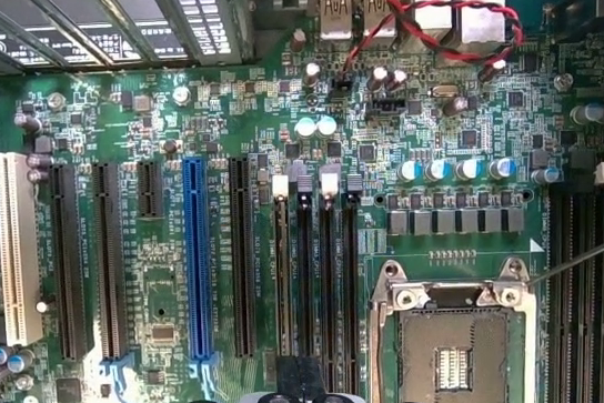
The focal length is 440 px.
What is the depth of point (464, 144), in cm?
19.7
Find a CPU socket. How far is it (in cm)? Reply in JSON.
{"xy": [456, 353], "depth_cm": 20.3}
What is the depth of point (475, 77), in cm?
19.6
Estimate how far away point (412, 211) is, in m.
0.20
